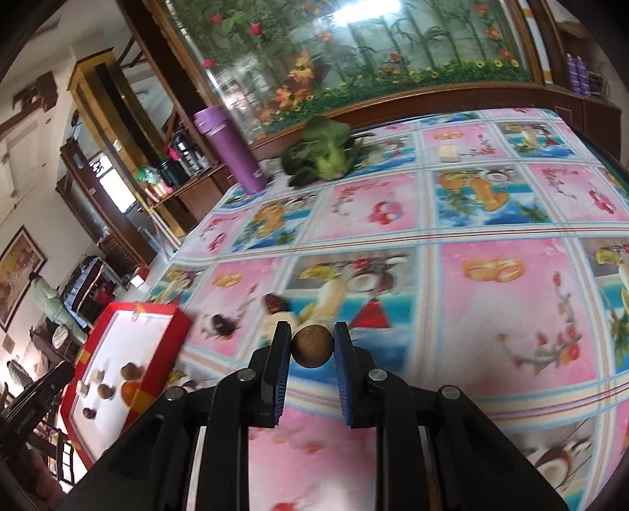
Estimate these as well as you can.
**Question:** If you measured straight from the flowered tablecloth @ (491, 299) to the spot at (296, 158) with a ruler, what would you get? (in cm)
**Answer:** Close to 31.3 centimeters.

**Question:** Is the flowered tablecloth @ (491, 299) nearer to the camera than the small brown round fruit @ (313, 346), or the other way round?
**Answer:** The small brown round fruit is nearer.

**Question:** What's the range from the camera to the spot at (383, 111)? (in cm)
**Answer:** Looks like 94.6 centimeters.

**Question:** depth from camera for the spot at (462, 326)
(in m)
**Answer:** The camera is 0.134 meters from the spot at (462, 326).

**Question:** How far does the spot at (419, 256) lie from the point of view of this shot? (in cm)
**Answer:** The spot at (419, 256) sits about 19.1 centimeters away.

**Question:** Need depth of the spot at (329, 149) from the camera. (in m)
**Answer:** 0.339 meters or so.

